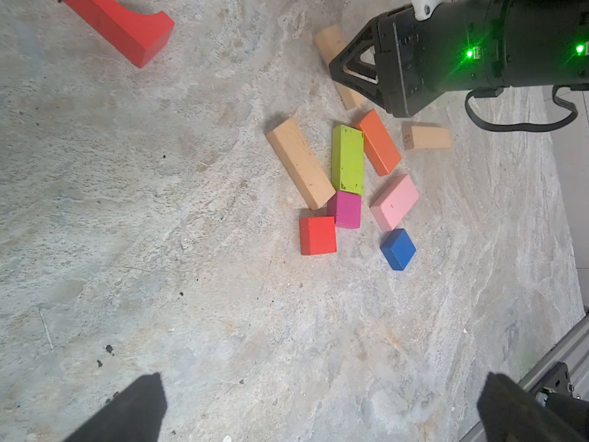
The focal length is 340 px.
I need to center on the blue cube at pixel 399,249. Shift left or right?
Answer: right
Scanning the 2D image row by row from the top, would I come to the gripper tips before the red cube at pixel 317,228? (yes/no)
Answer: No
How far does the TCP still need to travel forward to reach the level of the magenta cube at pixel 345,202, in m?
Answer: 0.220
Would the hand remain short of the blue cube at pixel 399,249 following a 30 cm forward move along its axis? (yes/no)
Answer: No
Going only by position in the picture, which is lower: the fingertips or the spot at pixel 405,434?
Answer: The spot at pixel 405,434
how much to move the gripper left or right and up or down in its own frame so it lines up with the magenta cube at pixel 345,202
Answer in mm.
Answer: 24 right; 60 down
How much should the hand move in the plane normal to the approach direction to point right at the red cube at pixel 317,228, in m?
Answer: 0.001 left; 0.069 down
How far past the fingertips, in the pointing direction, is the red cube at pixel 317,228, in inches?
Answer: 7.6
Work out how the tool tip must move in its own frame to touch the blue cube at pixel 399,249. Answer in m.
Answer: 0.083 right; 0.117 down; 0.230 forward
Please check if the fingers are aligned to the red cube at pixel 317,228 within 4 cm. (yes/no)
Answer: No
